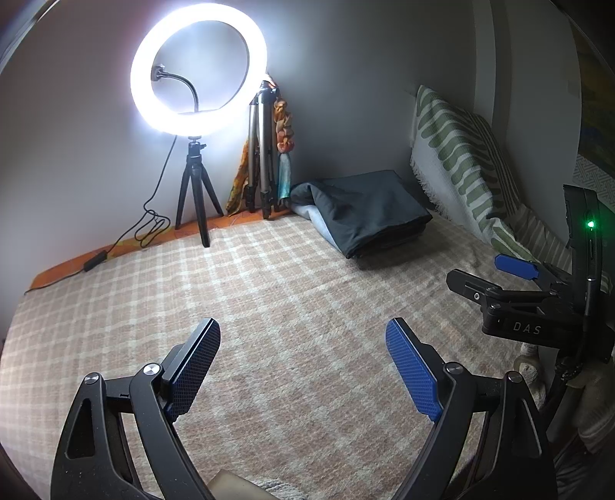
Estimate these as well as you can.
**Question:** I want to know how far the spot at column 143, row 192 is from the camera.
**Answer:** 37.6 centimetres

**Question:** I want to know how far the spot at column 423, row 324 is from the camera.
**Answer:** 27.2 centimetres

**Question:** I want to know how far the spot at column 403, row 259 is from the camera.
**Answer:** 39.3 centimetres

